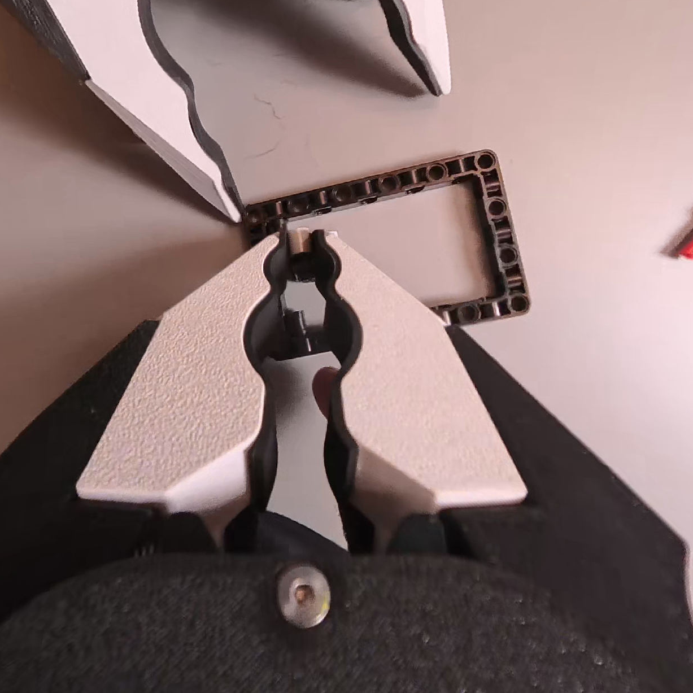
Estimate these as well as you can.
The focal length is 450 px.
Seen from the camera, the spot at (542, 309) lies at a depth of 0.161 meters.
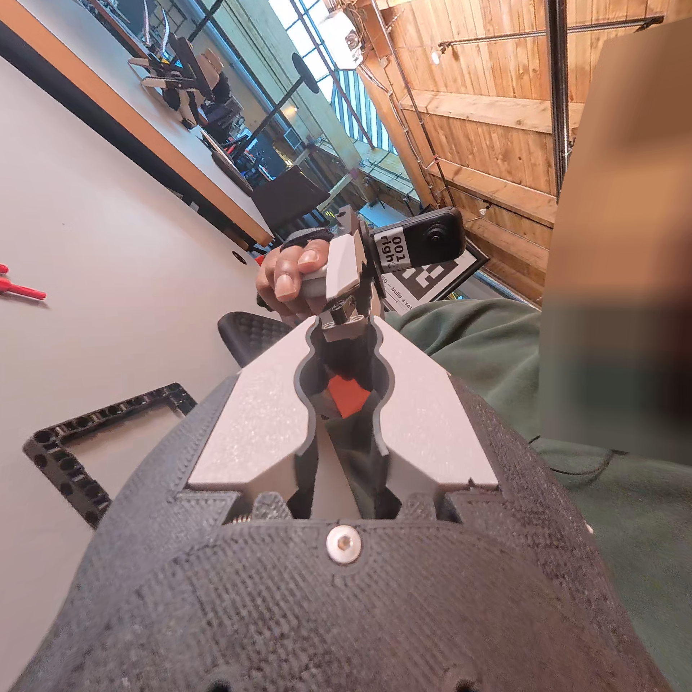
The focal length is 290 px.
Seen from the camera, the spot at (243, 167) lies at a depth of 4.252 meters.
